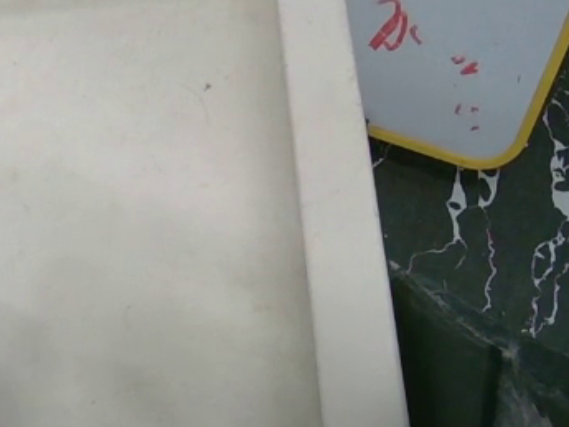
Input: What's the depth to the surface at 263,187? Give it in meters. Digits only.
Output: 0.164
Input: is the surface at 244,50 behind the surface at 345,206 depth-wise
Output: Yes
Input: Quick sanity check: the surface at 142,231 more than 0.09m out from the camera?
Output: Yes
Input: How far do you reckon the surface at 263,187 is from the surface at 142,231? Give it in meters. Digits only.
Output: 0.030
